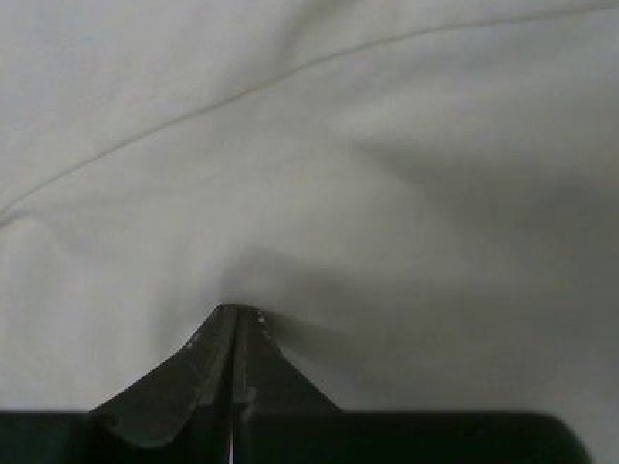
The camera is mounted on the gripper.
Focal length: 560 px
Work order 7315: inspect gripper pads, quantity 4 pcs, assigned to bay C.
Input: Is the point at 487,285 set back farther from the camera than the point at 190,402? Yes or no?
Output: yes
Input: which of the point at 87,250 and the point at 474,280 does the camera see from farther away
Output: the point at 87,250
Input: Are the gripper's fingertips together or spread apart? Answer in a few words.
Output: Together, or nearly so
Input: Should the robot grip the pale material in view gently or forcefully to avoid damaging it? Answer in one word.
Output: Gently
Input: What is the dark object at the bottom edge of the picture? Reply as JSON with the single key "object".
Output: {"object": "gripper"}
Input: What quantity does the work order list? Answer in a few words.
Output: 4 pcs
